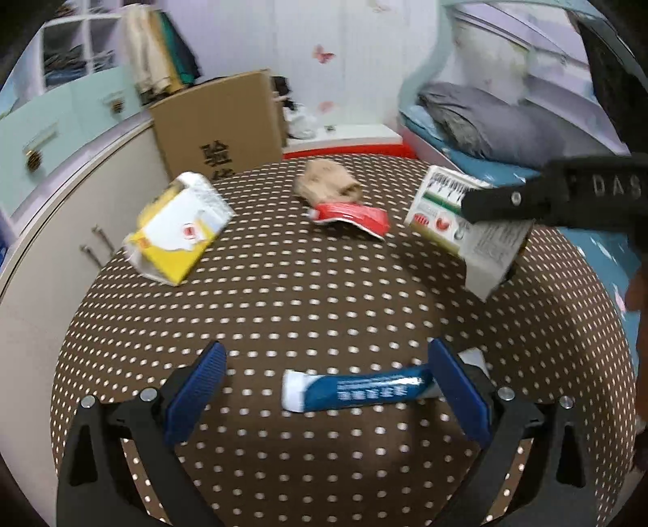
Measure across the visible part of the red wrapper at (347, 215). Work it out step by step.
Actual span ≈ 6.4 cm
Edges: (314, 207), (389, 226)
Span in pixels = √((389 - 314)² + (226 - 207)²) = 77 px
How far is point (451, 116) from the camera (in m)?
0.948
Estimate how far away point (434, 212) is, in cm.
14.0
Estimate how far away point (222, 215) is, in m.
0.212
